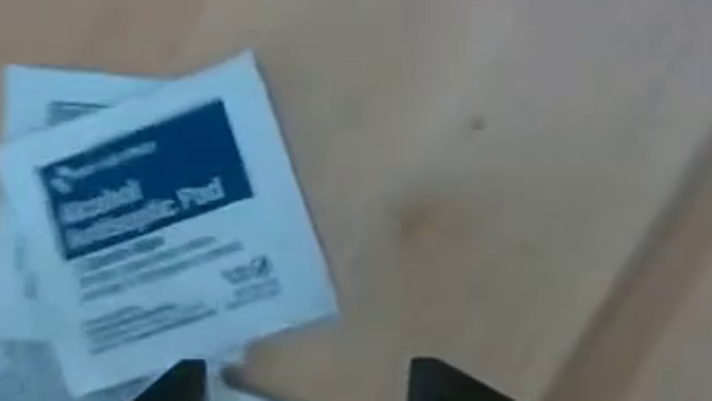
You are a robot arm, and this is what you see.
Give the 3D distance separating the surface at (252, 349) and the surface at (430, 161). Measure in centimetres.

Approx. 4.6cm

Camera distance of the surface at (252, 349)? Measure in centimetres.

Approx. 12.6cm

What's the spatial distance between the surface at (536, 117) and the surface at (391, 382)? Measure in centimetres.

Approx. 5.2cm

